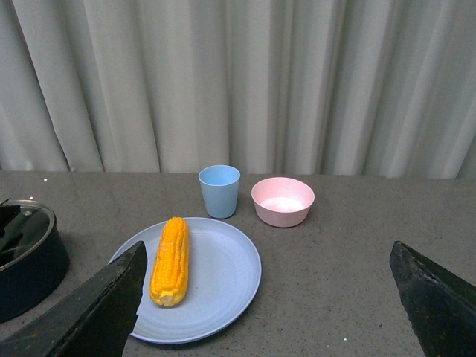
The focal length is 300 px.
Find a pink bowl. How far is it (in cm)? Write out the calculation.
Location: (283, 200)
Edges: (254, 202), (312, 202)
Size in the image = 312 - 254 = 58 px
Actual size ≈ 11.2 cm
Distance = focal length · actual size / size in the image = 300 · 11.2 / 58 = 57.9 cm
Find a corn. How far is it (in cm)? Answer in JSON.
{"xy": [169, 280], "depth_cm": 38.0}
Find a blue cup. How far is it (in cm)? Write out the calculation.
Location: (219, 178)
Edges: (202, 191), (237, 191)
Size in the image = 237 - 202 = 35 px
Actual size ≈ 6.4 cm
Distance = focal length · actual size / size in the image = 300 · 6.4 / 35 = 54.9 cm
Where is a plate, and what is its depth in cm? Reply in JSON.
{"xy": [225, 262], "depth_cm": 46.6}
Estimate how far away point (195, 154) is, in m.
0.71
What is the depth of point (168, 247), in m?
0.43
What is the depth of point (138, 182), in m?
0.69
